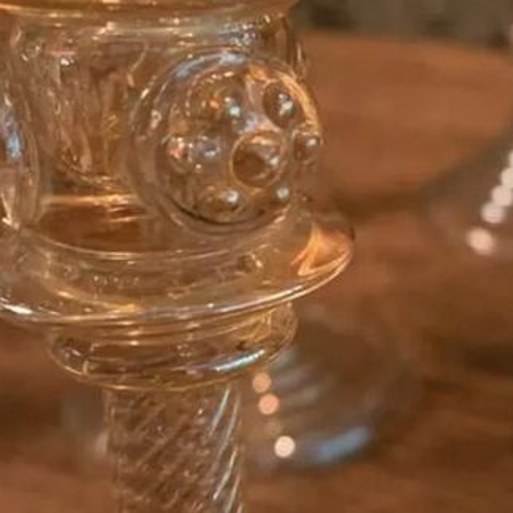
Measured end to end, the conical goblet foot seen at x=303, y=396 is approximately 79 mm.
